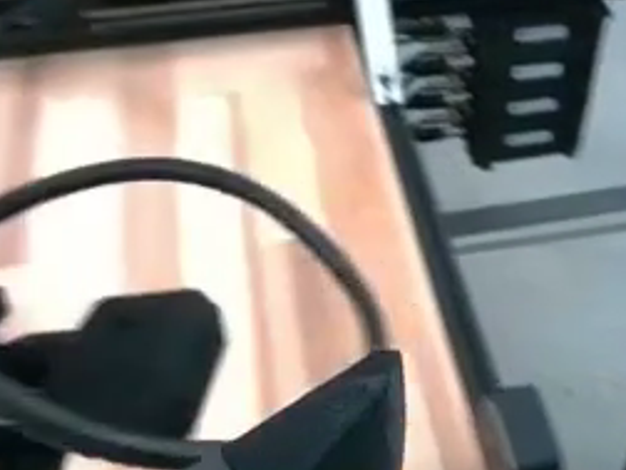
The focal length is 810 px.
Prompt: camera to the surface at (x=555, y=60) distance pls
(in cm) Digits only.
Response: 72.3

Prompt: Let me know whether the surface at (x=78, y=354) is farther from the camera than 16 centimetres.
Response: yep

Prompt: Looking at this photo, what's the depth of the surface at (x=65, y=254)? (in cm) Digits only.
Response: 53.8

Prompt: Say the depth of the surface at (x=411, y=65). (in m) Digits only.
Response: 0.739

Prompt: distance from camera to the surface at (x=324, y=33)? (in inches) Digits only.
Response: 26.8

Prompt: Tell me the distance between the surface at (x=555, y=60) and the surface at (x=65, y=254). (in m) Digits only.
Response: 0.448

